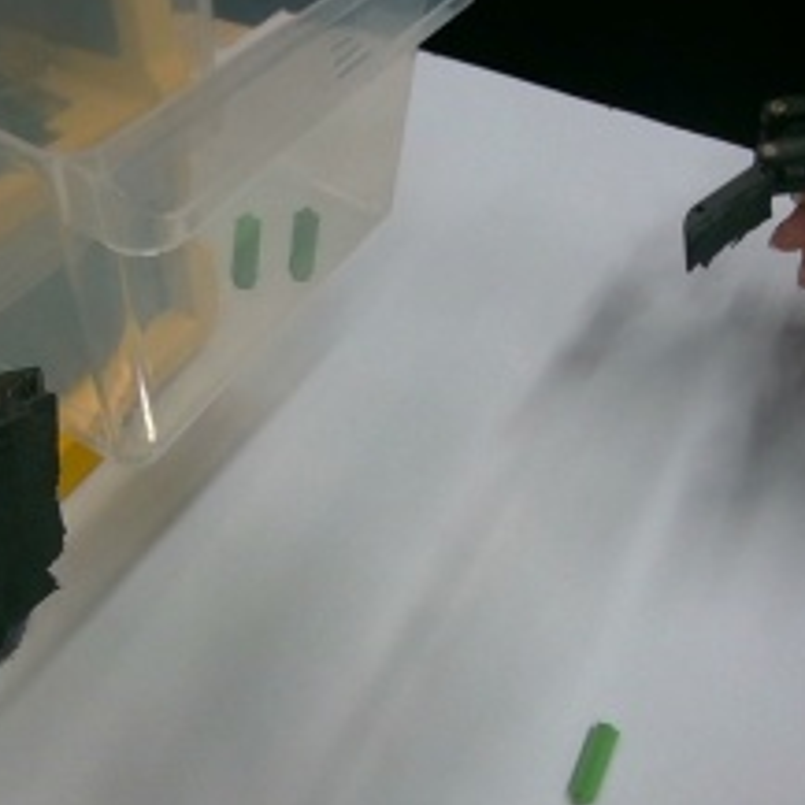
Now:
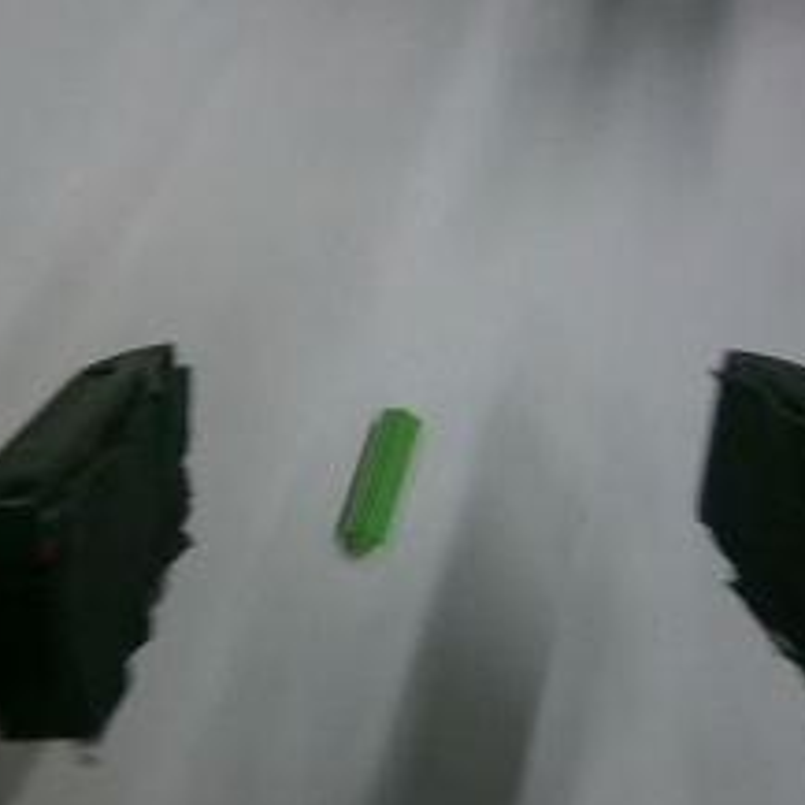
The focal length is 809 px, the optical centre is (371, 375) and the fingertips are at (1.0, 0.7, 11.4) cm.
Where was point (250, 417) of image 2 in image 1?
[521, 714]
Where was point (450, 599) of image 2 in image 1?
out of view
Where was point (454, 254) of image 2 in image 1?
[645, 627]
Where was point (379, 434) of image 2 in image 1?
[593, 737]
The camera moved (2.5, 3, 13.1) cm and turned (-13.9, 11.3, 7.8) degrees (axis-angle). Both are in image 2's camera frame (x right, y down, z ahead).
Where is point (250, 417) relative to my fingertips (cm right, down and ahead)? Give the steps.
Same point in image 1: (521, 714)
Lens distortion: small
Corrected for the turn = (521, 714) rotated by (13.9, -11.3, -7.8) degrees = (383, 486)
Disparity in x = 383 − 250 = 133 px
Pixels from centre = 383 − 371 = 12 px
Depth = (focal length × move right − pixels from centre × move ahead) ÷ disparity = (809 × 2.5 − 12 × 13.1) ÷ 133 = (2022.5 − 157.2) ÷ 133 = 1865.3 ÷ 133 = 14.0 cm
Right of the camera = (x − centre x) × depth ÷ focal length = (250 − 371) × 14.0 ÷ 809 = -2.1 cm
Down from the camera = (y − centre y) × depth ÷ focal length = (417 − 375) × 14.0 ÷ 809 = 0.7 cm
Offset = (right, down, depth) − fingertips = (-2.1, 0.7, 14.0) − (1.0, 0.7, 11.4) = (-3.1, 0.0, 2.6) cm
Would the fingertips close on that exact spot? no
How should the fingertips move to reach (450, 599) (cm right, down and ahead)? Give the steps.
Same point in image 1: out of view, so can't triangulate
Depth ≈ 13.2 cm
Right of the camera = (x − centre x) × depth ÷ focal length = (450 − 371) × 13.2 ÷ 809 = 1.3 cm
Down from the camera = (y − centre y) × depth ÷ focal length = (599 − 375) × 13.2 ÷ 809 = 3.7 cm
Offset = (right, down, depth) − fingertips = (1.3, 3.7, 13.2) − (1.0, 0.7, 11.4) = (0.3, 3.0, 1.8) cm
Would the fingertips close on that exact spot? no
